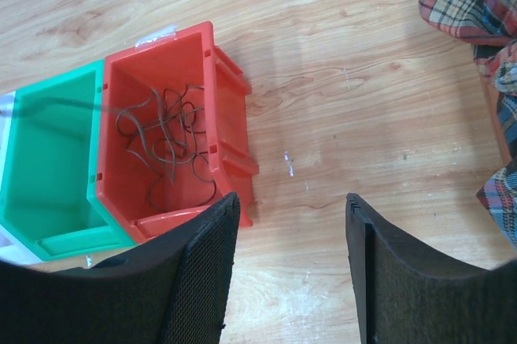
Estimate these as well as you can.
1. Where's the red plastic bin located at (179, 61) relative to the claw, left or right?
Aligning the TCP with the red plastic bin located at (179, 61) requires a shift to the left.
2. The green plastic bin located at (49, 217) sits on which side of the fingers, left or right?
In this image, the green plastic bin located at (49, 217) sits on the gripper's left.
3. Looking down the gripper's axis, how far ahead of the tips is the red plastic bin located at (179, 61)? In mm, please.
The forward offset of the red plastic bin located at (179, 61) from the gripper's fingertips along the tool axis is 206 millimeters.
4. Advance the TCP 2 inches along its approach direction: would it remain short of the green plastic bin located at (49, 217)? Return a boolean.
true
